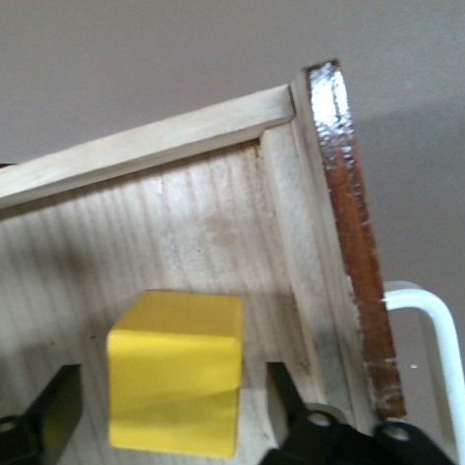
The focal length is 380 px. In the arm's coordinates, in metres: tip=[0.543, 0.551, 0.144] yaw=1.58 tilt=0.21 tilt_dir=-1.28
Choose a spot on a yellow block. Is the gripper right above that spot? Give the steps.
Yellow block: at (173, 384)
Going straight down, the gripper lands at: (174, 375)
Gap right in the image ≈ 0.006 m
Gap up in the image ≈ 0.010 m (as if seen from straight overhead; perspective puts the point's pixel below the landing spot)
Image right, in the arm's axes = (cos(yaw), sin(yaw)) = (cos(1.58), sin(1.58)) = (-0.009, 1.000)
Image up, in the arm's axes = (-sin(yaw), cos(yaw)) = (-1.000, -0.009)
Move = gap right × image right + gap up × image up = 0.006 × (-0.009, 1.000) + 0.010 × (-1.000, -0.009) = (-0.010, 0.006) m
Goal = tip + move = (0.543, 0.551) + (-0.010, 0.006) = (0.533, 0.557) m
Length of the move = √((-0.010)² + 0.006²) = 0.012 m
Lined up (within 0.02 m)? 0.012 < 0.02, so yes
